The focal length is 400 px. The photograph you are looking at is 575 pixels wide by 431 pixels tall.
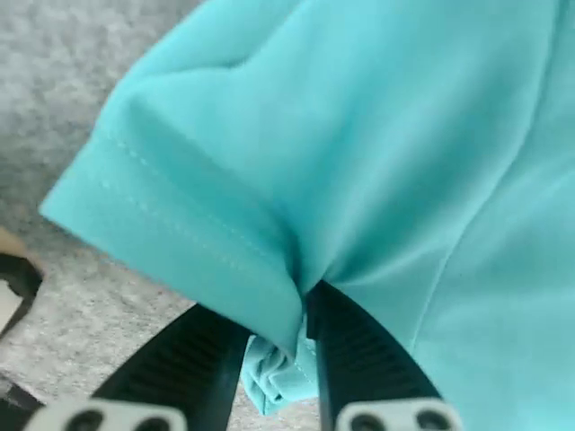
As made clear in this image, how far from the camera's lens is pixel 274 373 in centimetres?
13.7

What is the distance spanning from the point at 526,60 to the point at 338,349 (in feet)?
0.23

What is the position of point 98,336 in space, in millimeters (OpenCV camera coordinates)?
(-69, 42, 141)

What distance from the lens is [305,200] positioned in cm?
9.5

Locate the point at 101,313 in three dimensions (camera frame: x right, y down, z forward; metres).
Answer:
(-0.063, 0.032, 0.132)

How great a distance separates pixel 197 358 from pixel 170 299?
3.7 centimetres

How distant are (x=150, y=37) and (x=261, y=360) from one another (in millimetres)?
101

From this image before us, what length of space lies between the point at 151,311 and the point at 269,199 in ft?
0.20

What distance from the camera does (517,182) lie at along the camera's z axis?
90mm

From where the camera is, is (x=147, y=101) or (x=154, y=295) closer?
(x=147, y=101)

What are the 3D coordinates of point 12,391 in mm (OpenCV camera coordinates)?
(-119, 73, 168)

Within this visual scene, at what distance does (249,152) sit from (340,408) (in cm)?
5.4

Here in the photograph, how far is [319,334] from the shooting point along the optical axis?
10.2 centimetres

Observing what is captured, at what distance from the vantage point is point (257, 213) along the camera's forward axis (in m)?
0.10

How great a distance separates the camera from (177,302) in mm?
123

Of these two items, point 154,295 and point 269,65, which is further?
point 154,295

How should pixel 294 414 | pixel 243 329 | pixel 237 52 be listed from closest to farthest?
pixel 237 52 → pixel 243 329 → pixel 294 414

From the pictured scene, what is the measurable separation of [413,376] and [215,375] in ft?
0.14

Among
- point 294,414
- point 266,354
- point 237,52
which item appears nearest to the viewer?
point 237,52

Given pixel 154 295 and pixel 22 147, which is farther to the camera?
pixel 154 295

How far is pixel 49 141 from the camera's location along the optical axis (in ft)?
0.29

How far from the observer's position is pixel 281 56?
0.234 ft

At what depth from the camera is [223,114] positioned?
0.259 feet
